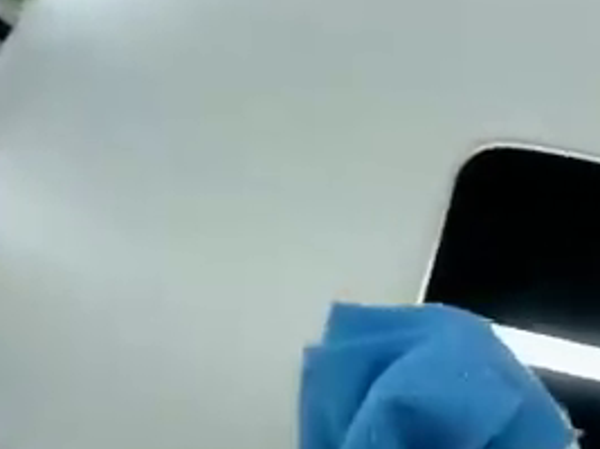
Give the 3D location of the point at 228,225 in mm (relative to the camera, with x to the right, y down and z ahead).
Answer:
(-29, 0, 188)

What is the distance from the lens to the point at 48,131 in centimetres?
30.0

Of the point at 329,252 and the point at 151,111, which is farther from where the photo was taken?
the point at 151,111

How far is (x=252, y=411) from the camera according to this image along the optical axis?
0.150 m

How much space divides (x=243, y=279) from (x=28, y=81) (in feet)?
1.110

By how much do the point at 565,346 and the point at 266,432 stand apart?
9.8 centimetres

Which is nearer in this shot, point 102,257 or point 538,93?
point 538,93

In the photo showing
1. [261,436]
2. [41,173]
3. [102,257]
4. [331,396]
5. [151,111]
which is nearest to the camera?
[331,396]

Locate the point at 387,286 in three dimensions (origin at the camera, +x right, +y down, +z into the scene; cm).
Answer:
(2.8, 2.0, 14.9)

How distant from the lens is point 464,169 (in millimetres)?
151

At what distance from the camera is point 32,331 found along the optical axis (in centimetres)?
22.0

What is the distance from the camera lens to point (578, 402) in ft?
0.350

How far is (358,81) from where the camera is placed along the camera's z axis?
19.2 centimetres

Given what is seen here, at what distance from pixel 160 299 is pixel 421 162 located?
0.115 metres

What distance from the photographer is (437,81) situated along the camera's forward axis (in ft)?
0.577

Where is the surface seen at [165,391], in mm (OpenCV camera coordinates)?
(-53, 62, 168)

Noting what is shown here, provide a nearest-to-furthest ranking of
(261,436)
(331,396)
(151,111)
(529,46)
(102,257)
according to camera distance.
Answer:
(331,396) → (261,436) → (529,46) → (102,257) → (151,111)

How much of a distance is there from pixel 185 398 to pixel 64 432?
7.7cm

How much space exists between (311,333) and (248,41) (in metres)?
0.160

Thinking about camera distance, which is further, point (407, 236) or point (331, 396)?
point (407, 236)

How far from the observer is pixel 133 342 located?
18.5 cm

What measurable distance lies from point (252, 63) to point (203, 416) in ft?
0.535

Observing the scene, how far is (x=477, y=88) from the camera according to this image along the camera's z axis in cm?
16.7
